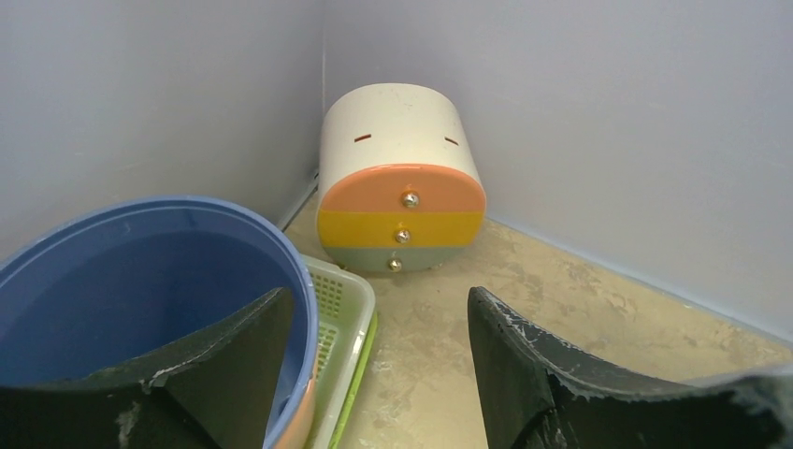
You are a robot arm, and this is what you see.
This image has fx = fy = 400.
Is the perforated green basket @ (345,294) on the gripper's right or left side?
left

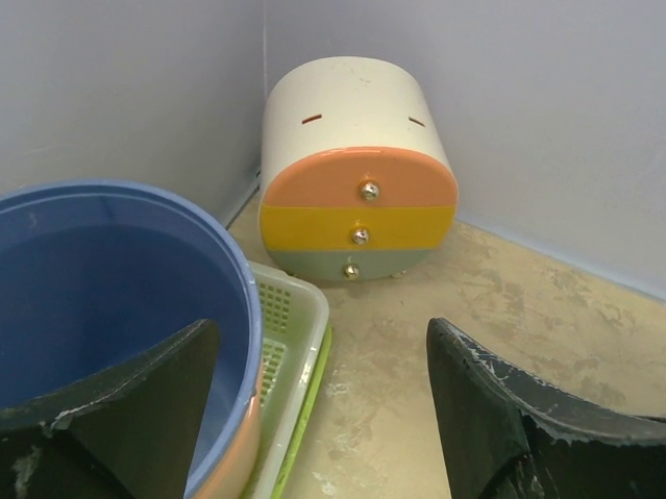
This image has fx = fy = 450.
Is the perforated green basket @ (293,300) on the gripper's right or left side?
left

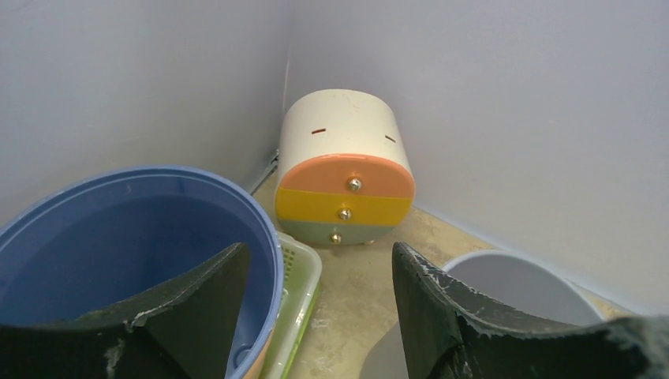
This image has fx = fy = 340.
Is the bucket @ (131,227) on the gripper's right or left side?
left

